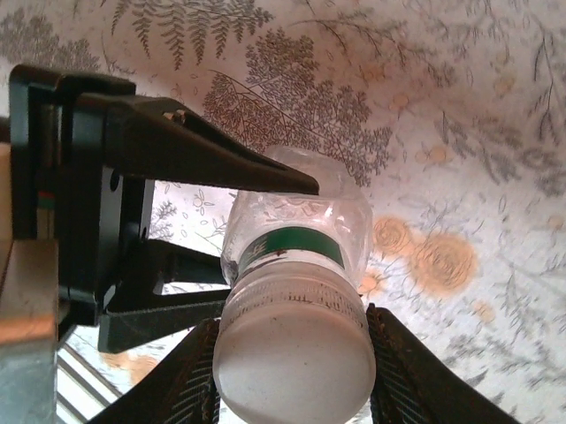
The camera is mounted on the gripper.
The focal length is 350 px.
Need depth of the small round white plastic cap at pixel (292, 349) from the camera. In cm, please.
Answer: I'd say 7.7 centimeters.
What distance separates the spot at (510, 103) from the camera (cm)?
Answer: Maybe 23.2 centimeters.
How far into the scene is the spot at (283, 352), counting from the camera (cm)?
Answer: The camera is 7.7 centimeters from the spot at (283, 352).
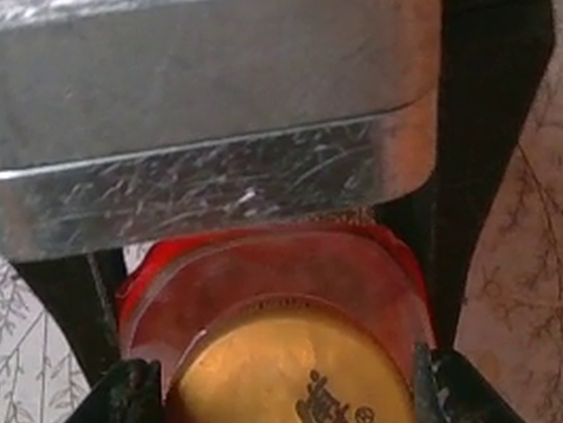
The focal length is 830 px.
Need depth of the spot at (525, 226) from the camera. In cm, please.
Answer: I'd say 34.7 centimeters.
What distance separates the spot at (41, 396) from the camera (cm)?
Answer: Maybe 29.8 centimeters.
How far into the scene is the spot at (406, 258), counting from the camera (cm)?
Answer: The camera is 14.5 centimeters from the spot at (406, 258).
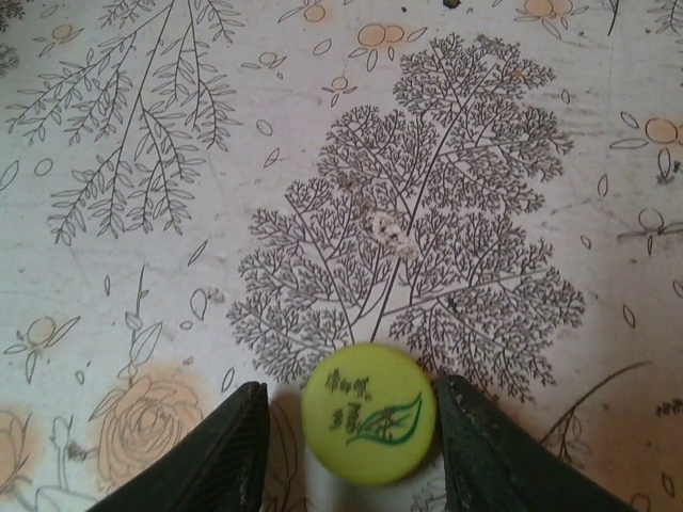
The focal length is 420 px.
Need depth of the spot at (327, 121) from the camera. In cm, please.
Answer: I'd say 13.2 centimeters.
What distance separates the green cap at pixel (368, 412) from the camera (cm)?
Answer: Maybe 8.7 centimeters.
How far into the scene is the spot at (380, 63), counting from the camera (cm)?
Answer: The camera is 14.0 centimeters from the spot at (380, 63).
